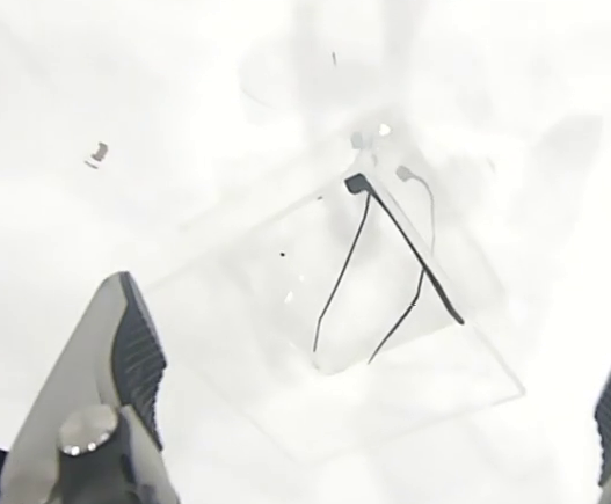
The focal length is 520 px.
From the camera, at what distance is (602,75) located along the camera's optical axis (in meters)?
0.134

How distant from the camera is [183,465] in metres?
0.286

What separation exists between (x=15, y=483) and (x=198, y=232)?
117 mm

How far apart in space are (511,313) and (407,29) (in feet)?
0.359

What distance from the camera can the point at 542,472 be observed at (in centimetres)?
23.3

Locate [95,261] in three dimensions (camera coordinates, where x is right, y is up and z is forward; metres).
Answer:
(-0.079, -0.003, 0.217)

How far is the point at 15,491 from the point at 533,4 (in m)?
0.153

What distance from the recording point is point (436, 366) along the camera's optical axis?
210 millimetres

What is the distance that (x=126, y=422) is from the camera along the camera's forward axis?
0.311 ft

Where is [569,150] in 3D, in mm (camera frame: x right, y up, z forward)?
(83, 32, 148)

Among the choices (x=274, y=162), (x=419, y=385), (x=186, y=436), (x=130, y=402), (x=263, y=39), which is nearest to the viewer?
(x=130, y=402)

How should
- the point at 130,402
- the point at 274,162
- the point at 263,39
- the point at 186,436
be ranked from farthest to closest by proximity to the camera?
the point at 186,436 → the point at 274,162 → the point at 263,39 → the point at 130,402

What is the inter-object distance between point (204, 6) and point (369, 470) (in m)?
0.218

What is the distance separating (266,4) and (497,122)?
0.248ft

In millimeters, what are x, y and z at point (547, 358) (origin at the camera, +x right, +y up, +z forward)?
(98, -43, 195)

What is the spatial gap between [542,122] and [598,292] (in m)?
0.070

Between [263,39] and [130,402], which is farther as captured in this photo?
[263,39]

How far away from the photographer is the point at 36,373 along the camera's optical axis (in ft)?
0.870

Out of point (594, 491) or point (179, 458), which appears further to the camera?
point (179, 458)

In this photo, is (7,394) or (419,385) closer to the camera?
(419,385)

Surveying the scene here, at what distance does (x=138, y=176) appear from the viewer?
0.190 metres

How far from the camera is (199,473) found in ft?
0.946

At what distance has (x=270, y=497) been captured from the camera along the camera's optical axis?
28.8cm
